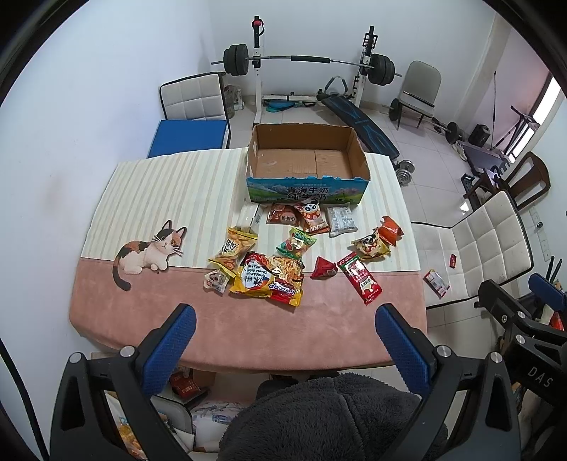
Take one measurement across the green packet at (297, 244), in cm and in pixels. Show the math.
Physical size ~ 5.8 cm
Edges: (288, 238), (305, 251)
Size in pixels = sqrt((305 - 288)**2 + (251 - 238)**2) = 21 px
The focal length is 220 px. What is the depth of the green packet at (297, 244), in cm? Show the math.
Depth = focal length * physical size / size in pixels = 220 * 5.8 / 21 = 60.8 cm
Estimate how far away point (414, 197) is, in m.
1.613
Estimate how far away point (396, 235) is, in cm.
55.8
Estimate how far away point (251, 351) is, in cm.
47.3
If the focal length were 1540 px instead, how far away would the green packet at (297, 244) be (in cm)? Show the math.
Depth = focal length * physical size / size in pixels = 1540 * 5.8 / 21 = 425.3 cm
